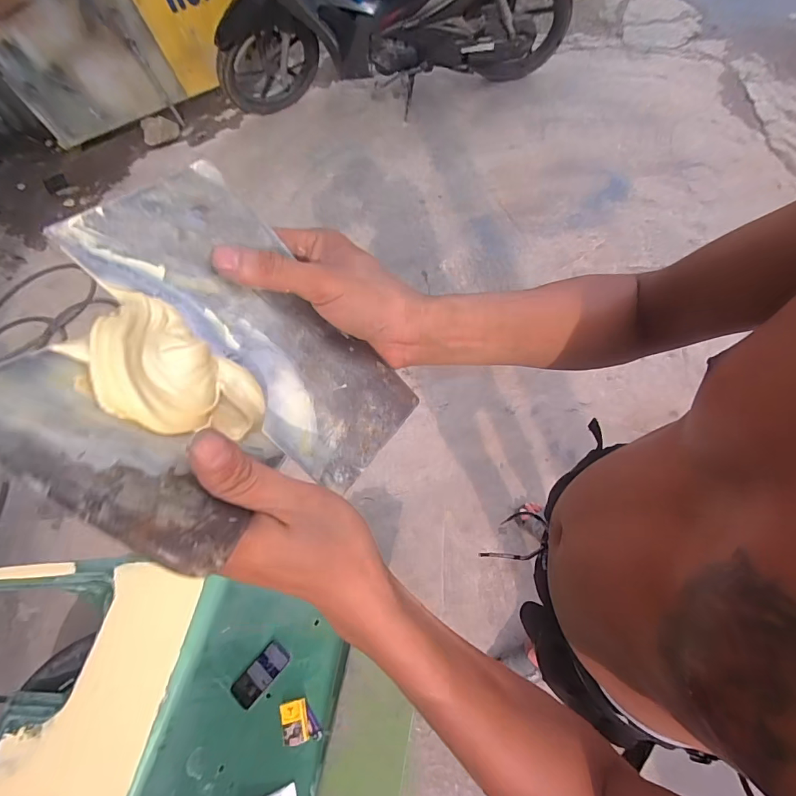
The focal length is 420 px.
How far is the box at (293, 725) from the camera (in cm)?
99.8
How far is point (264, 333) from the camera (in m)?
0.254
